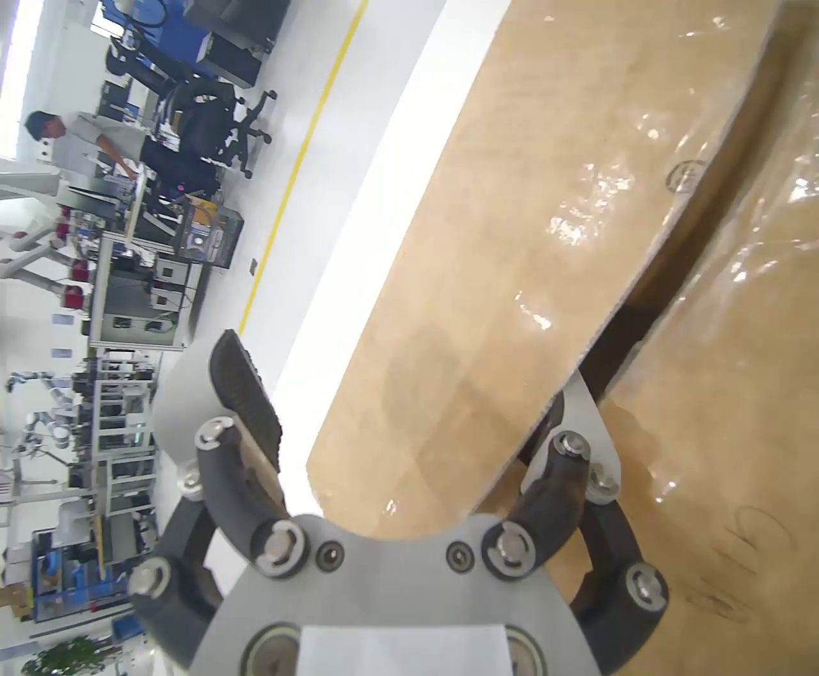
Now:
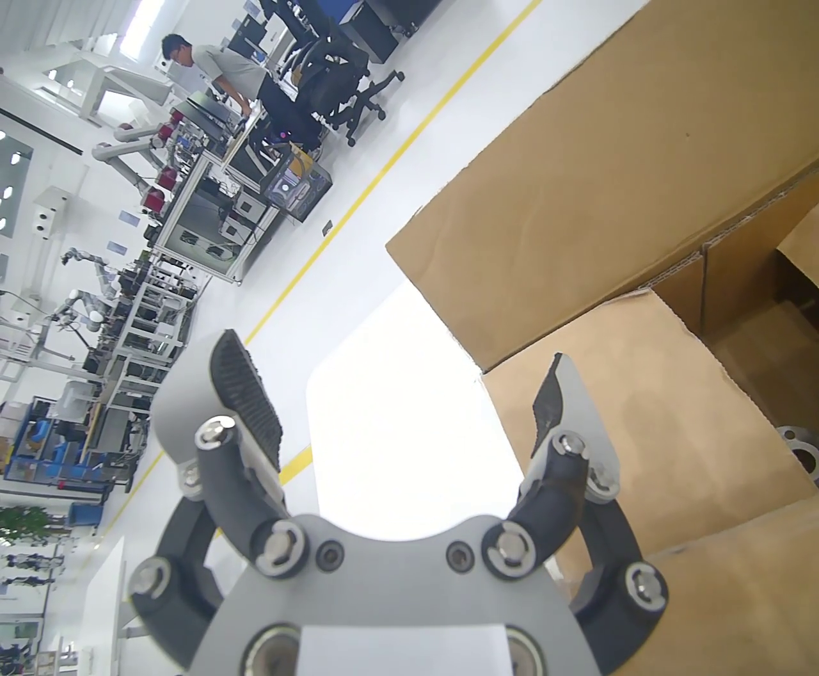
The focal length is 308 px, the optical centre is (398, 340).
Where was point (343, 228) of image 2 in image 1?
[268, 261]
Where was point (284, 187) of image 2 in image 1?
[197, 240]
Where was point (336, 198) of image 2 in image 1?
[252, 234]
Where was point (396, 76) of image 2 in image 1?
[268, 96]
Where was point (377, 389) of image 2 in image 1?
[311, 438]
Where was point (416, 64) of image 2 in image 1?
[284, 78]
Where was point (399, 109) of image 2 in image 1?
[282, 127]
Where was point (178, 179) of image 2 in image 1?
[91, 268]
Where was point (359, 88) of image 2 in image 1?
[237, 119]
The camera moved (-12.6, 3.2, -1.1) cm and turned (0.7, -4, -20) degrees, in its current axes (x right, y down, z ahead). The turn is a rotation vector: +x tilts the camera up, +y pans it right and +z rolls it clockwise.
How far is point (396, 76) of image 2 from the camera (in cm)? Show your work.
Match in image 1: (268, 96)
Lens distortion: too large to triangulate
Depth by eye ≈ 237.2 cm
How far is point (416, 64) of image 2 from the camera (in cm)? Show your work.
Match in image 1: (284, 78)
Lens distortion: too large to triangulate
Depth by eye ≈ 232.2 cm
